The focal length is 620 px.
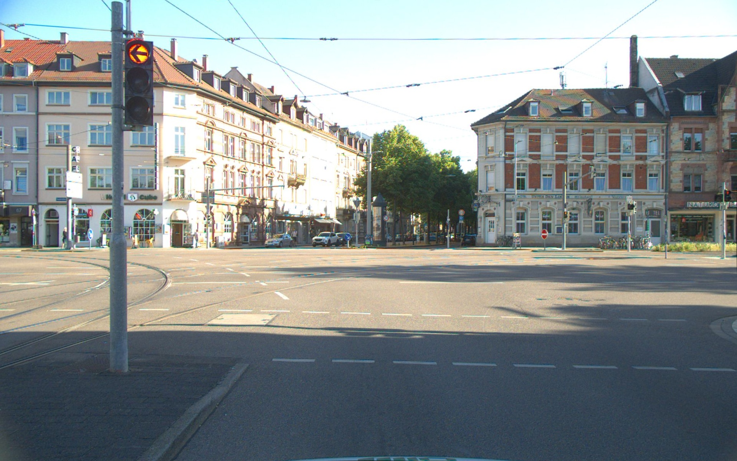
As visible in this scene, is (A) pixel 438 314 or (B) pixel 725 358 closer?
(B) pixel 725 358

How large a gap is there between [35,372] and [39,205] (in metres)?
57.9

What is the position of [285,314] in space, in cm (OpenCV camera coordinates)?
(-147, 139, 1026)

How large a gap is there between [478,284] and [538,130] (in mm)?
44766

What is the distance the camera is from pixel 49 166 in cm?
5699

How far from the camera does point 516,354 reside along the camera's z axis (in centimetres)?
758

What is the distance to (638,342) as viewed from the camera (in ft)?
28.1

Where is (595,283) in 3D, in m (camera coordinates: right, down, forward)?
(6.03, 1.49, 16.96)

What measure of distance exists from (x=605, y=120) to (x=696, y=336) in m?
52.2

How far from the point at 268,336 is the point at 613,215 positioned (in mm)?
55215

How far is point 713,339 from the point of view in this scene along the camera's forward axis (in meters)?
8.89

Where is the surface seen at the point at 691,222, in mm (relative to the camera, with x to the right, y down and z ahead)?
(31443, -437, 61478)

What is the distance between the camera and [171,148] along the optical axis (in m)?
57.3

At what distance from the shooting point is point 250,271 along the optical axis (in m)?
20.3

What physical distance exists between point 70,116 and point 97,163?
4.73m

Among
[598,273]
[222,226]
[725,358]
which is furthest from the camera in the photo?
[222,226]

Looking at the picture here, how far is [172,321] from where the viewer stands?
9406 millimetres

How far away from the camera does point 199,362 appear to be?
6.79 metres

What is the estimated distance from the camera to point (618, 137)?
58.1 m

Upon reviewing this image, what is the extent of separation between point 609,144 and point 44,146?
52.4m

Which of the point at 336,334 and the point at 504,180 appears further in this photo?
the point at 504,180

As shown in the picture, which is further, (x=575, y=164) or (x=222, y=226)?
(x=222, y=226)

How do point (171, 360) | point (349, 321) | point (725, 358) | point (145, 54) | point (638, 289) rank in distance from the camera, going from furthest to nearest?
point (638, 289) → point (349, 321) → point (725, 358) → point (171, 360) → point (145, 54)
